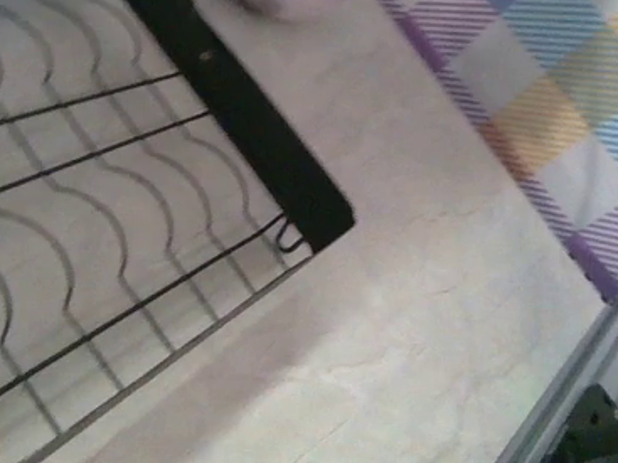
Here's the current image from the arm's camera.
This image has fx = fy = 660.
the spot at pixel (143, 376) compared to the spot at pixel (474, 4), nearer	the spot at pixel (143, 376)
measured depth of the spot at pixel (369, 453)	425mm
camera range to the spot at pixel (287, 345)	429mm
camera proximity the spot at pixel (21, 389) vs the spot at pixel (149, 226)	the spot at pixel (21, 389)
